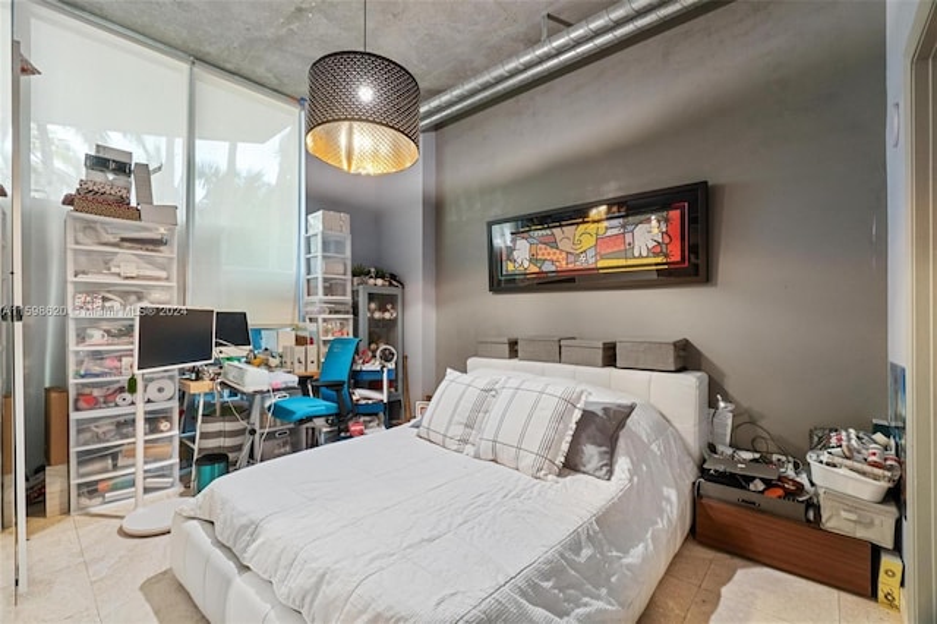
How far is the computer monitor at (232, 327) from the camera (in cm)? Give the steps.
Edges: (232, 310), (232, 346)
Physical span ≈ 29.9 cm
Span in the image = 346 − 310 = 36 px
Focal length ≈ 410 px
Distance = focal length × physical span ÷ span in the image = 410 × 29.9 ÷ 36 = 340.5 cm
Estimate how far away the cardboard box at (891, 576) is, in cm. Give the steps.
Edges: (892, 551), (887, 607)
Physical span ≈ 22.6 cm
Span in the image = √((892 − 887)² + (607 − 551)²) = 56 px
Distance = focal length × physical span ÷ span in the image = 410 × 22.6 ÷ 56 = 165.5 cm
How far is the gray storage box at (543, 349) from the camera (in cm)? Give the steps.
Edges: (517, 347), (560, 349)
Physical span ≈ 31.9 cm
Span in the image = √((560 − 517)² + (349 − 347)²) = 43 px
Distance = focal length × physical span ÷ span in the image = 410 × 31.9 ÷ 43 = 304.2 cm
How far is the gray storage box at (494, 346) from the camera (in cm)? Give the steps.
Edges: (476, 348), (517, 348)
Physical span ≈ 32.7 cm
Span in the image = 517 − 476 = 41 px
Distance = focal length × physical span ÷ span in the image = 410 × 32.7 ÷ 41 = 327.0 cm
